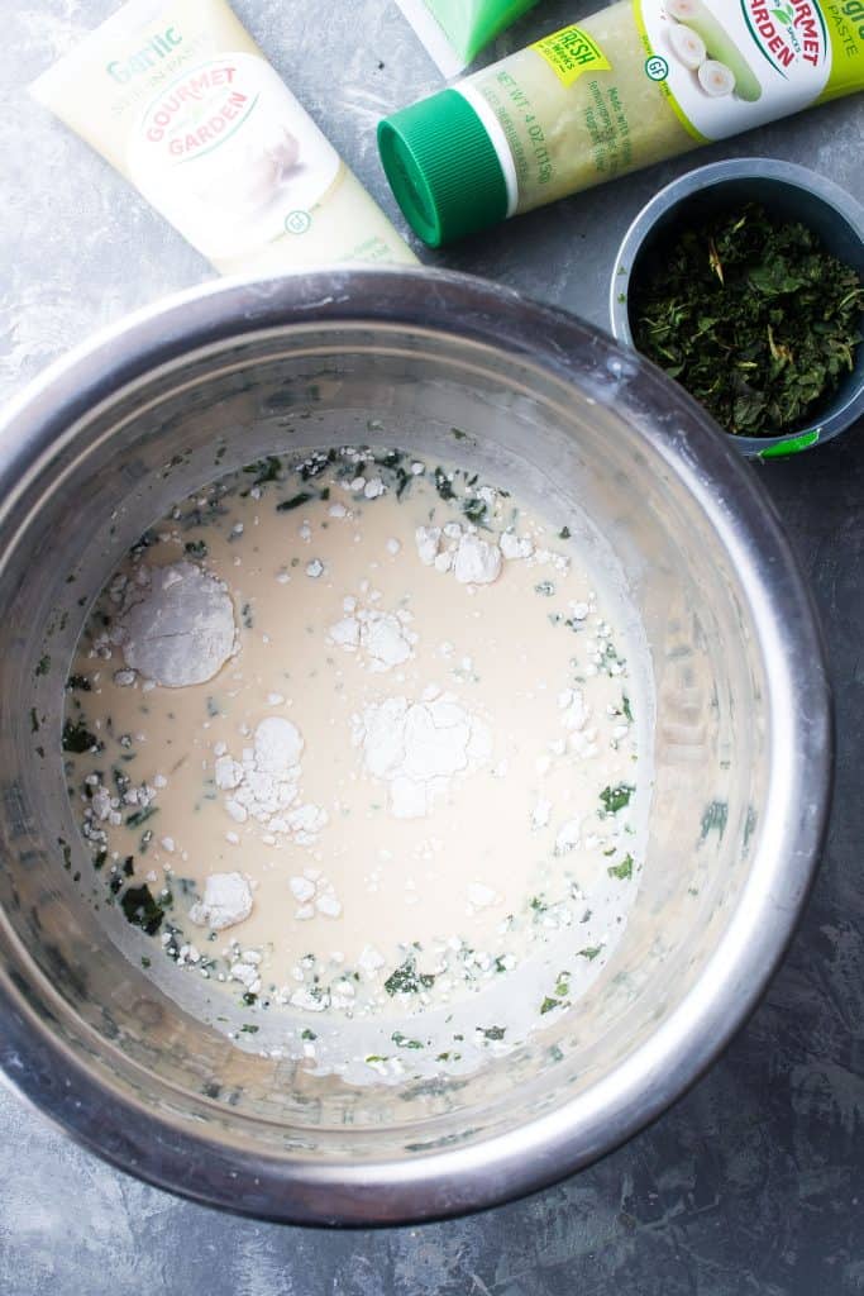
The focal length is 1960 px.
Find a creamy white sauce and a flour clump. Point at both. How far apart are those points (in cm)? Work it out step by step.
Creamy white sauce: at (361, 757), depth ~ 56.7 cm
Flour clump: at (420, 748), depth ~ 56.7 cm
Gap across the image ~ 1.7 cm
Depth gap = 56.7 - 56.7 = 0.0 cm
Total distance = sqrt(gap across the image**2 + depth gap**2) = sqrt(1.7**2 + 0.0**2) = 1.7 cm
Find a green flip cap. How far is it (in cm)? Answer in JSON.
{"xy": [443, 168], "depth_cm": 55.4}
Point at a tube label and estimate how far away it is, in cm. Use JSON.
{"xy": [232, 156], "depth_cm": 55.7}
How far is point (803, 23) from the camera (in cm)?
56.3
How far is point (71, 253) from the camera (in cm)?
58.2
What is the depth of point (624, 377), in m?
0.485
